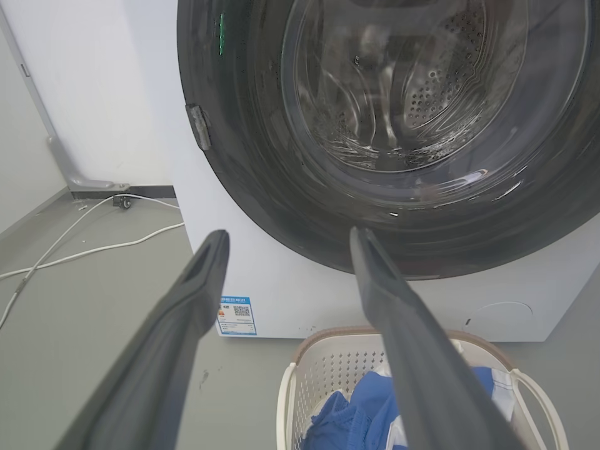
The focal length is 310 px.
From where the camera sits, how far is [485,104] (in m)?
0.356

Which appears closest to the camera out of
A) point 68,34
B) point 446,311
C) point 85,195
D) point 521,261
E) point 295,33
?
point 295,33

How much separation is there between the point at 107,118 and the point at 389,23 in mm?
957

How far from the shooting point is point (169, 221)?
99.4 cm

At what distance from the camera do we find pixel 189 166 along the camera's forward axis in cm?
37.9

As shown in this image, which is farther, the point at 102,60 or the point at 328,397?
the point at 102,60

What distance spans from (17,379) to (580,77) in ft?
3.225

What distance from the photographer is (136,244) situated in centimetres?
90.5

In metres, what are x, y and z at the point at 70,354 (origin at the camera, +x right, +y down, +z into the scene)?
(-0.465, 0.262, 0.617)

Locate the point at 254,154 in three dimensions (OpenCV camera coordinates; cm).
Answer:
(-5.1, -7.8, 33.8)

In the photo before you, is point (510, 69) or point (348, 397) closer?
point (510, 69)

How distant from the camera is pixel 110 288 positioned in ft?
2.509

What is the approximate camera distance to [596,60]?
0.876 ft

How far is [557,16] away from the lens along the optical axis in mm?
280

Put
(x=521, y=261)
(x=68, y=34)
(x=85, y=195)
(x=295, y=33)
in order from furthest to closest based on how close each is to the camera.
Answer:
(x=85, y=195) → (x=68, y=34) → (x=521, y=261) → (x=295, y=33)

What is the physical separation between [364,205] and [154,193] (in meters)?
0.947

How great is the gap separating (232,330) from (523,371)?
1.746 ft

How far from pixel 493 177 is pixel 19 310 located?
100.8 centimetres

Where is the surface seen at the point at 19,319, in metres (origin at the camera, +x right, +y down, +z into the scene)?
(-0.652, 0.220, 0.696)

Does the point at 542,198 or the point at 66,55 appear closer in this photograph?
the point at 542,198

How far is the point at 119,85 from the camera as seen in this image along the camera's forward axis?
88.7cm

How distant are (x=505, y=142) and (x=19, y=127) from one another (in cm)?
121.5

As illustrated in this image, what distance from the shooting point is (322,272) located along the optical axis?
0.470 meters
